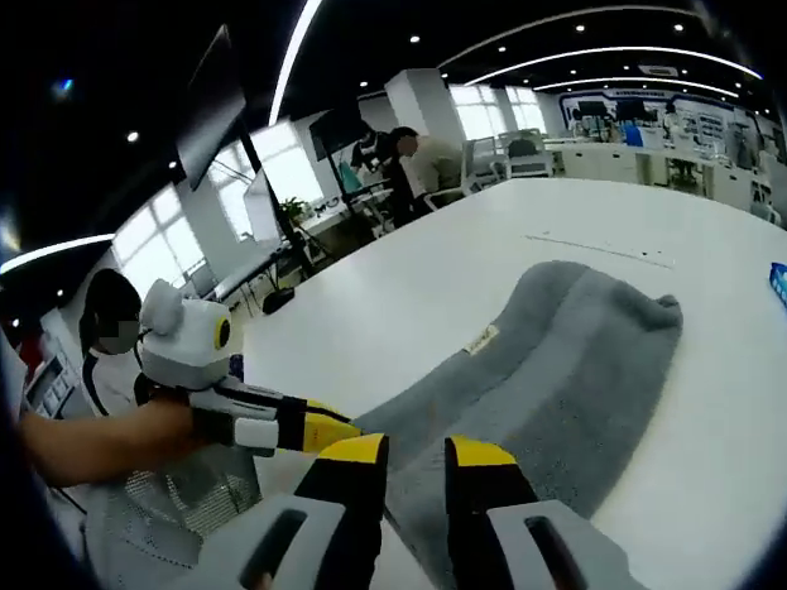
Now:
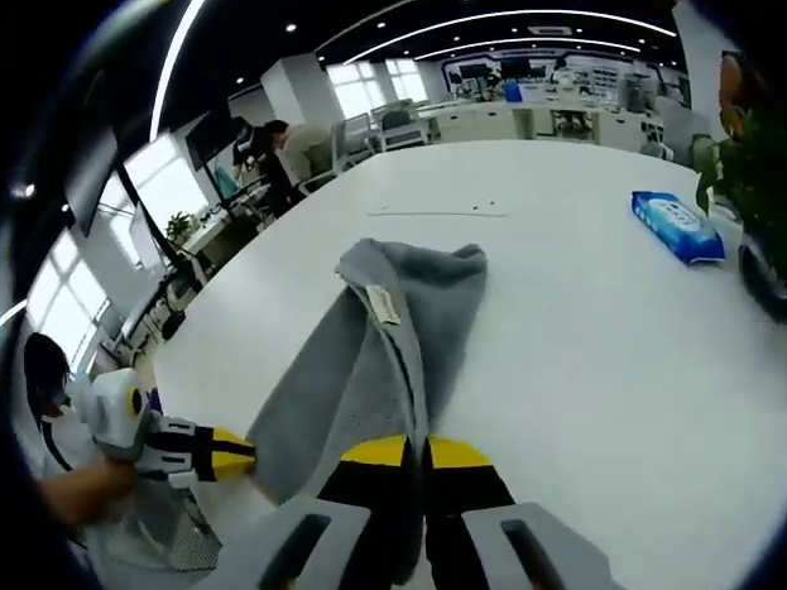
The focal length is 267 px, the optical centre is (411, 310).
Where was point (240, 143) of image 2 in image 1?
[363, 145]
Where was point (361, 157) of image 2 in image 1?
[487, 180]
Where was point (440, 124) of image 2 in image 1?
[565, 159]
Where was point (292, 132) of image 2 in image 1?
[422, 141]
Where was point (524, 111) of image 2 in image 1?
[645, 157]
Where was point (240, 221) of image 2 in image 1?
[360, 218]
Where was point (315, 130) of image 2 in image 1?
[445, 144]
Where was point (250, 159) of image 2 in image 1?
[375, 161]
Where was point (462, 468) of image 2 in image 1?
on the gripper
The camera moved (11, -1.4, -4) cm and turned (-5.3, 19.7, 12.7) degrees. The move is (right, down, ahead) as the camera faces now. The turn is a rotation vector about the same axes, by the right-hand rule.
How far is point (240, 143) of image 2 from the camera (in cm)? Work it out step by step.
Match in image 1: (363, 145)
Lens distortion: too large to triangulate
Depth ≈ 168.7 cm
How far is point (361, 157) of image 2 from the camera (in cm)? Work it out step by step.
Match in image 1: (487, 180)
Lens distortion: too large to triangulate
Depth ≈ 234.4 cm
